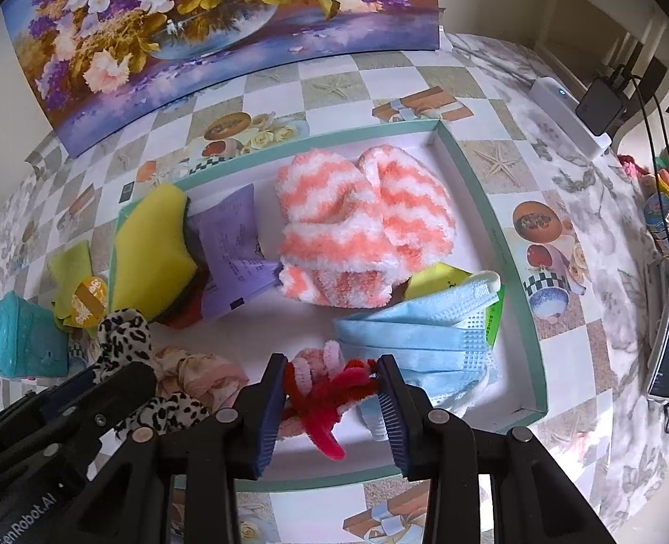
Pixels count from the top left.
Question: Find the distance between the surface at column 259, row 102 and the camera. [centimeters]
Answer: Its depth is about 26.5 centimeters.

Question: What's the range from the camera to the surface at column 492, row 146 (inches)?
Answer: Roughly 8.8 inches from the viewpoint.

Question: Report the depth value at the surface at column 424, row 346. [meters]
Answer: It's roughly 0.131 meters from the lens.

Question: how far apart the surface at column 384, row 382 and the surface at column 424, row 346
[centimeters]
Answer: About 3.9 centimeters.

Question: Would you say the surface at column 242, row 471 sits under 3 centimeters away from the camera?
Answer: no

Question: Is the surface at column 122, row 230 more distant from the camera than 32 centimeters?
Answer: no

